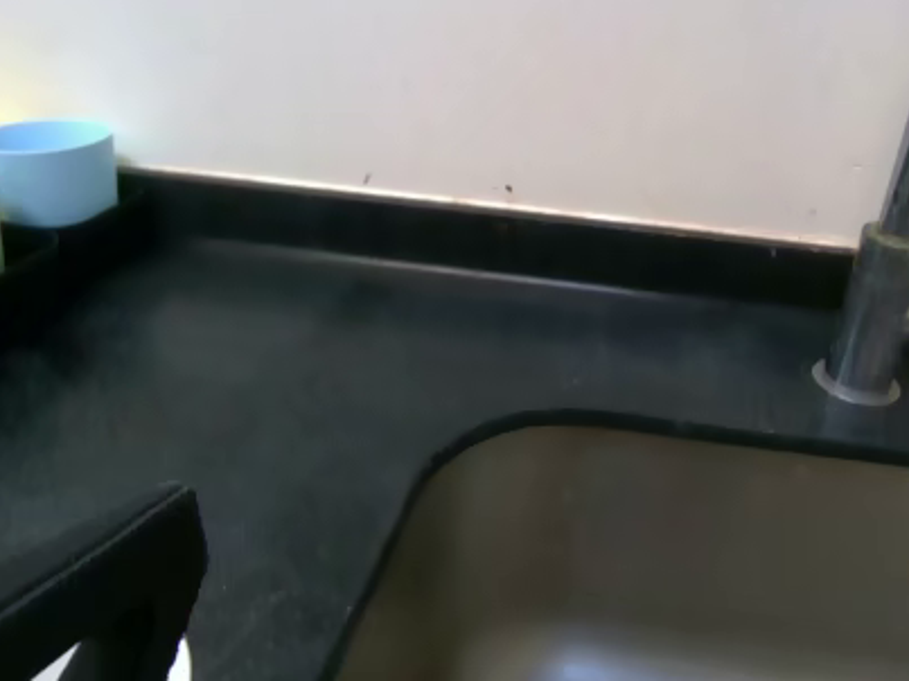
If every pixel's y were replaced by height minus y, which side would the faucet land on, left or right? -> Right.
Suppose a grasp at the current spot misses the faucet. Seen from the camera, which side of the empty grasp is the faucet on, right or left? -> Right.
